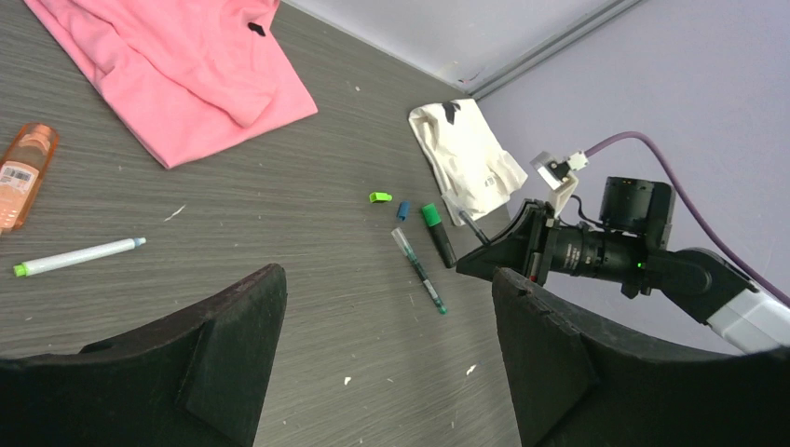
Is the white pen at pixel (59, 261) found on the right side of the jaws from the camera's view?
no
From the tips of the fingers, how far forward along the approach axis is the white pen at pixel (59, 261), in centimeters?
8.0
